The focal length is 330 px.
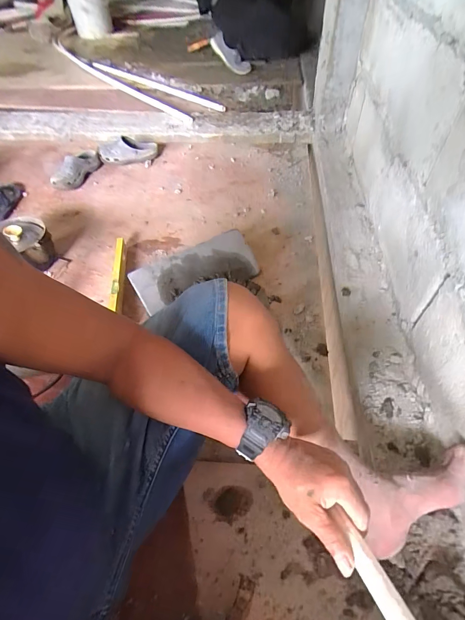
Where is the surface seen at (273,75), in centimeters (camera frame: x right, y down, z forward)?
(23.3, -134.6, 189.5)

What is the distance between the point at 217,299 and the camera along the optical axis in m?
0.43

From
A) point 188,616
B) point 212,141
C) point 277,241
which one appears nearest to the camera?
point 188,616

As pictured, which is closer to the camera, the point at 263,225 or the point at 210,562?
the point at 210,562

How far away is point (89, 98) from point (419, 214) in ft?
7.06

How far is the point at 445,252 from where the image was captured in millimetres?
577

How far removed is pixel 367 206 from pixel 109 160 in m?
1.02

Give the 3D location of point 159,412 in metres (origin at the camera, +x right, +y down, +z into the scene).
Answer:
(-0.081, 0.113, 0.366)

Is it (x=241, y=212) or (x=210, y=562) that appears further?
(x=241, y=212)

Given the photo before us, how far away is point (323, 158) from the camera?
1.25m

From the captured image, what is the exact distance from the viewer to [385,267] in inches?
32.94

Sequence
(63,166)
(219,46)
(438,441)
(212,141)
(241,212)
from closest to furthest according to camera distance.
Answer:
(438,441) → (241,212) → (63,166) → (212,141) → (219,46)

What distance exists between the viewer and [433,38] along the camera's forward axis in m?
0.70

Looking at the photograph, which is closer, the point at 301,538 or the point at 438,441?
the point at 301,538

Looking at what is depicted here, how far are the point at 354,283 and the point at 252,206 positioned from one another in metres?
0.48

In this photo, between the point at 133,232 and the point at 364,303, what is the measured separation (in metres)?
0.76

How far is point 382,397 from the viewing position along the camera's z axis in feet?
2.14

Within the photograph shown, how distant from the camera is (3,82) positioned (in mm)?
2009

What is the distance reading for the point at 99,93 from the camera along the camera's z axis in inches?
80.21

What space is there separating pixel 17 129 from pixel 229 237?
4.591 feet

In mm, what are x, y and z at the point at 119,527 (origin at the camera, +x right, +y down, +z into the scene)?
(-126, 243, 369)

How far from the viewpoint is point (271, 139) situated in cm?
148.2

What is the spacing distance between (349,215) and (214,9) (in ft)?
6.25
